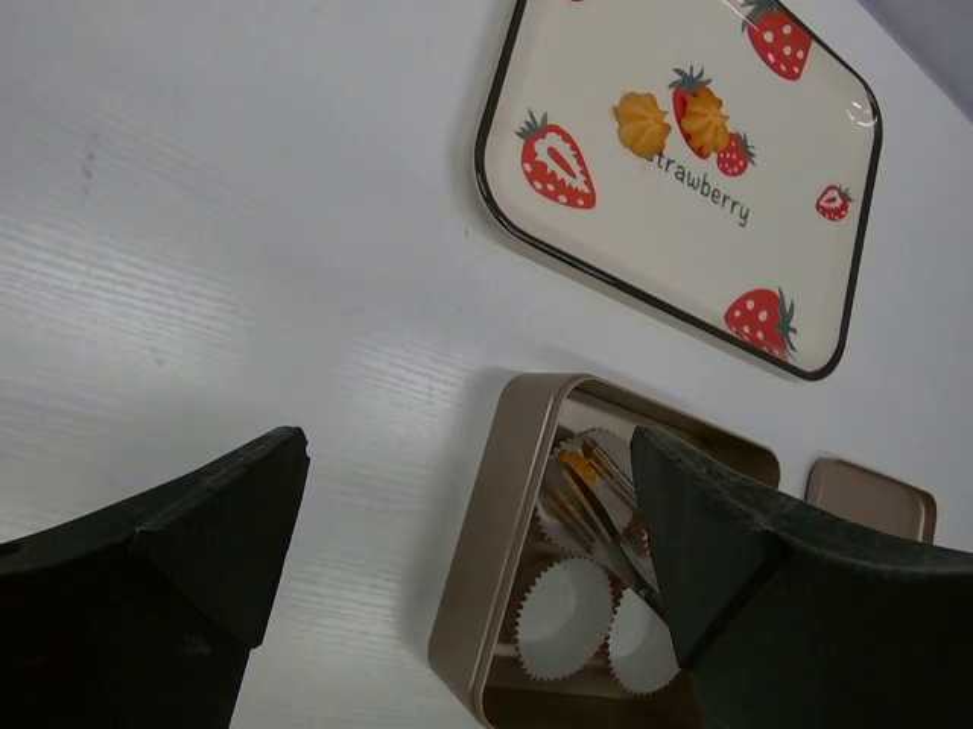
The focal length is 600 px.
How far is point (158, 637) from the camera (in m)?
0.084
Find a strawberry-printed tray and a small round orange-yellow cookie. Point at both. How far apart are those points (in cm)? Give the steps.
Strawberry-printed tray: at (680, 148), depth: about 41.2 cm
Small round orange-yellow cookie: at (643, 129), depth: about 39.4 cm
Offset in the image plane: about 3.1 cm
Depth offset = 41.2 - 39.4 = 1.8 cm
Straight-line distance = sqrt(offset in the image plane^2 + depth offset^2) = sqrt(3.1^2 + 1.8^2) = 3.6 cm
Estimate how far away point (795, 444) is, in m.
0.475
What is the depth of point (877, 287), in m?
0.531
